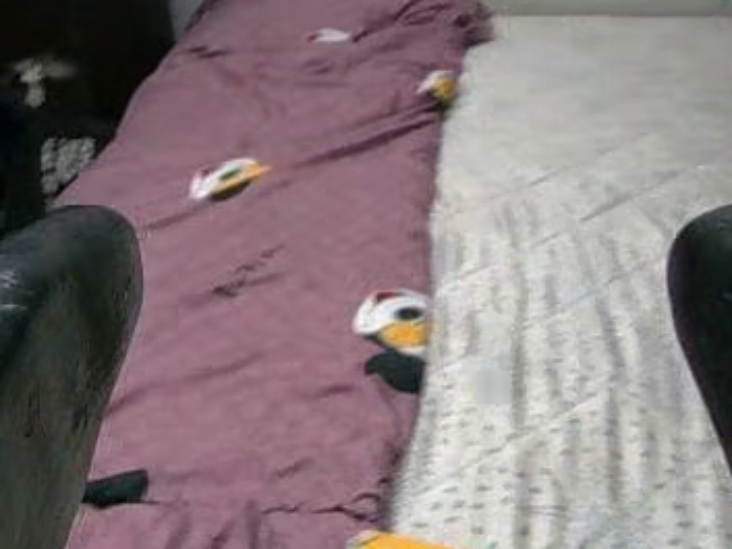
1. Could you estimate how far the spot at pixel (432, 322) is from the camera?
28.3in
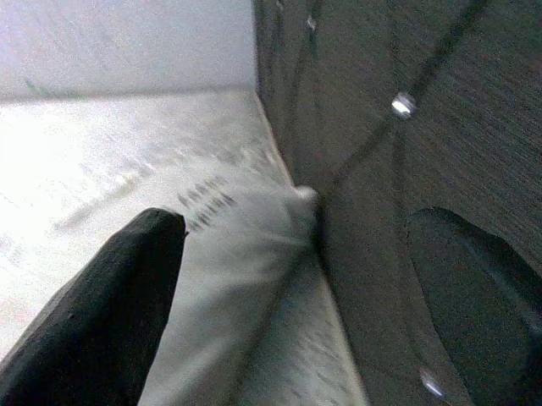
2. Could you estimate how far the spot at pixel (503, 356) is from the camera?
2.6in
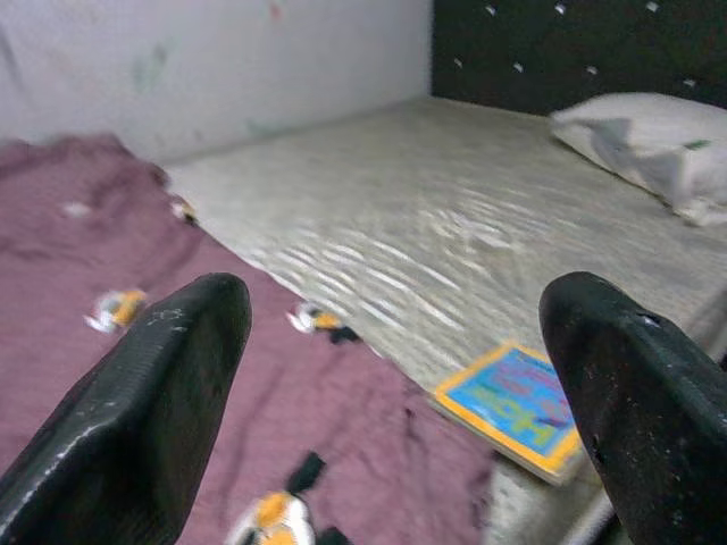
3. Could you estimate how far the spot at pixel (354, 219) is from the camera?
38.5in
